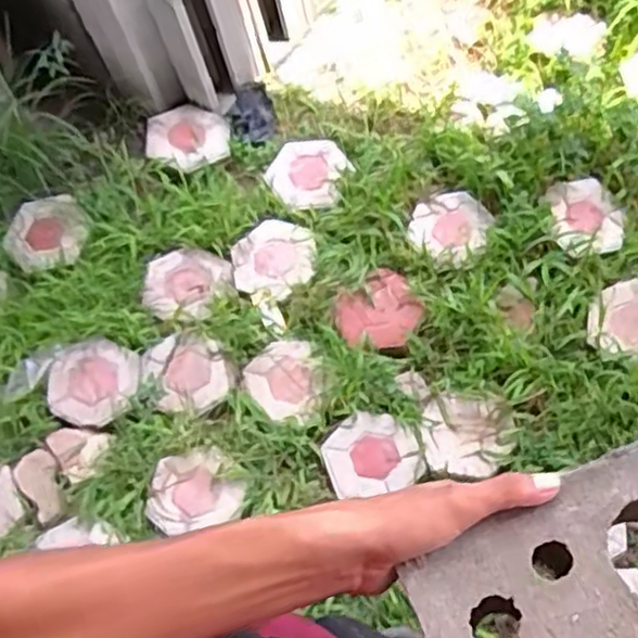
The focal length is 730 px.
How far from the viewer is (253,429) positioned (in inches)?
60.65

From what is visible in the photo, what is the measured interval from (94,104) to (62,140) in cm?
12.5

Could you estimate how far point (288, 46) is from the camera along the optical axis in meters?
2.063

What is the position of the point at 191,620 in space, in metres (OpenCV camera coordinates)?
(-0.071, 0.170, 0.404)

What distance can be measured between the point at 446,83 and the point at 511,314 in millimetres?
695

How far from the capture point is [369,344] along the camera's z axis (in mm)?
1580

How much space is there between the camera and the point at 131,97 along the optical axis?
72.69 inches

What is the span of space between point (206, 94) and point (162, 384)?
753 millimetres

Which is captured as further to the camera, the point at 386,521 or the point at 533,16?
the point at 533,16

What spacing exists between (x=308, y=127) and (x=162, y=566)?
1.644 meters

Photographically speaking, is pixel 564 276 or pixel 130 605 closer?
pixel 130 605

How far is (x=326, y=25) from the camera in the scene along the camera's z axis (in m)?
2.077

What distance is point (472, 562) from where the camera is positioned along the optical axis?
0.402m

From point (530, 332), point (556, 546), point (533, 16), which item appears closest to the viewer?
point (556, 546)

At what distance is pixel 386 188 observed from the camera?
5.661ft

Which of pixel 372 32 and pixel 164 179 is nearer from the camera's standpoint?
pixel 164 179

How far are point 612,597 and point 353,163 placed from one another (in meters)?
1.505

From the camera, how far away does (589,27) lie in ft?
6.380

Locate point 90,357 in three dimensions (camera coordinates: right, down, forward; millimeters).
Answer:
(-490, 92, 1659)

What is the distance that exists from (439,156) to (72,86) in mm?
838

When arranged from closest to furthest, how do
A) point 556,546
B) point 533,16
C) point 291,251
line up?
point 556,546 < point 291,251 < point 533,16

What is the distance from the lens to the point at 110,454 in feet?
5.035

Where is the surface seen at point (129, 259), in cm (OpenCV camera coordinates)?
(-42.3, -12.6, 175.3)
